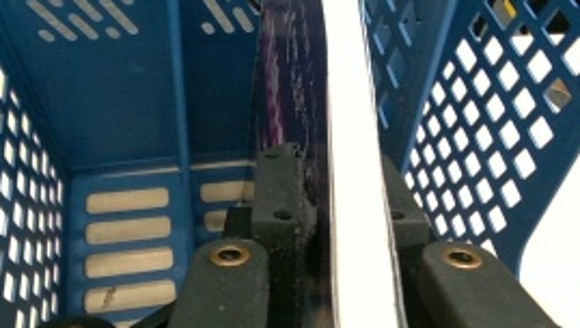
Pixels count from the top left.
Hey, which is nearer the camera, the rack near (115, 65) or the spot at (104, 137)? the rack near (115, 65)
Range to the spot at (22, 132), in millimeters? 241 millimeters
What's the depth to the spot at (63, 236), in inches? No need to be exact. 12 inches
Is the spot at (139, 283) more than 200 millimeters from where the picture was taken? yes
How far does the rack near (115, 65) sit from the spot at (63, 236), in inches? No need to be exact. 5 inches
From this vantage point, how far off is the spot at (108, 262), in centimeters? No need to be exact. 32 centimeters
